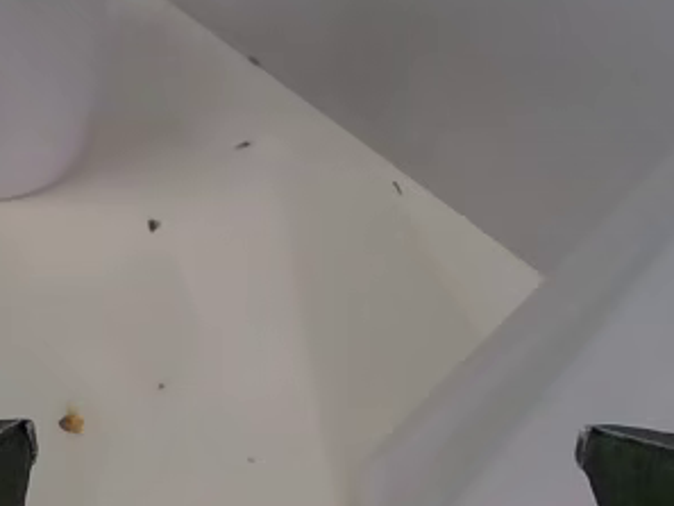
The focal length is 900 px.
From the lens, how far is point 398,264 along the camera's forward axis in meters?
0.358

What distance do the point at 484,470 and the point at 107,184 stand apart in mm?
187

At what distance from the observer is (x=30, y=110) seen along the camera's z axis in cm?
28.3

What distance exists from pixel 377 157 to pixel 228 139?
6.7 cm

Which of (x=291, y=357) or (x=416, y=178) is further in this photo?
(x=416, y=178)

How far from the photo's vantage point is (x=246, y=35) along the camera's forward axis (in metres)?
0.426

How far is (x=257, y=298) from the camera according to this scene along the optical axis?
321mm

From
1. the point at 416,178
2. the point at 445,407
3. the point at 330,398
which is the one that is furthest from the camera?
the point at 416,178

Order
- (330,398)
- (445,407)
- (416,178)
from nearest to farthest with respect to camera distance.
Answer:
1. (445,407)
2. (330,398)
3. (416,178)

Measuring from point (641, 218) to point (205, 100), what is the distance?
0.775 ft

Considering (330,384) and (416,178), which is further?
(416,178)

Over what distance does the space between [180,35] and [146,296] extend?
153mm

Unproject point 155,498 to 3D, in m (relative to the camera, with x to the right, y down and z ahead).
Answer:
(-0.053, 0.071, 0.253)

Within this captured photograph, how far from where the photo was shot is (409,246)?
0.368 m

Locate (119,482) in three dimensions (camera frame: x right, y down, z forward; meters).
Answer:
(-0.063, 0.067, 0.252)

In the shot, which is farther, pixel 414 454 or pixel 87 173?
pixel 87 173

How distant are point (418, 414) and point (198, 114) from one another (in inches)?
7.26

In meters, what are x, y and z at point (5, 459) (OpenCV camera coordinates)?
(-0.034, 0.021, 0.088)

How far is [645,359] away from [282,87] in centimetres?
26.1

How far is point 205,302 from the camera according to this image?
1.019ft

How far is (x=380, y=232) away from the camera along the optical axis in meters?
0.367

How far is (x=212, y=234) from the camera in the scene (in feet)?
1.094

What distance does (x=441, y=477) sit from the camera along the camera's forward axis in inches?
8.78
